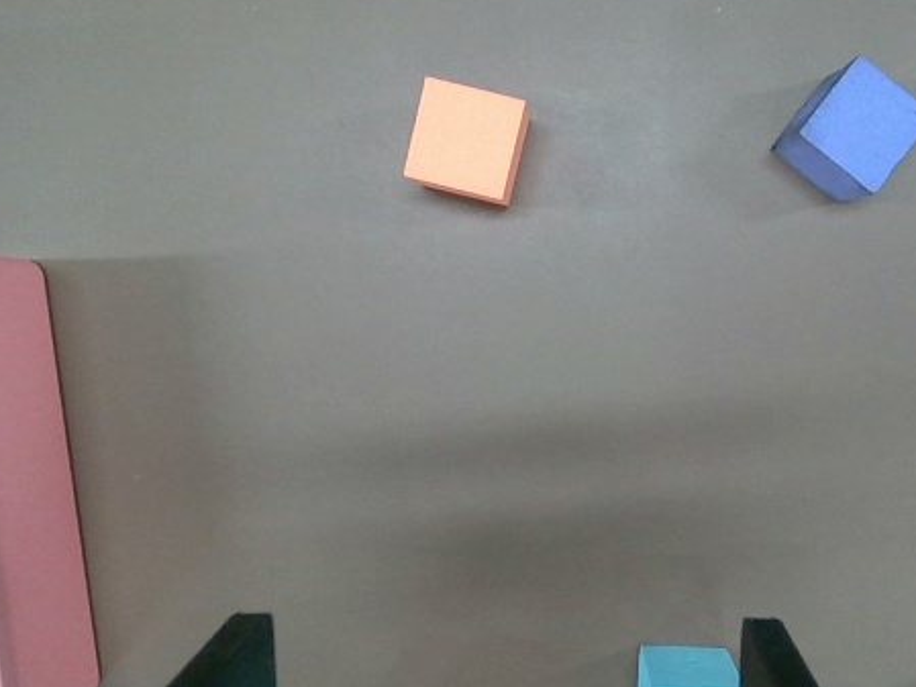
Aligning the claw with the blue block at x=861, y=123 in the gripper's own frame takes 184 mm right and 160 mm up.
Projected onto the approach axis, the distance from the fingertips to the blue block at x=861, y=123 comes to 307 mm.
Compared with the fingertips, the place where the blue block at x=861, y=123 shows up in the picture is higher.
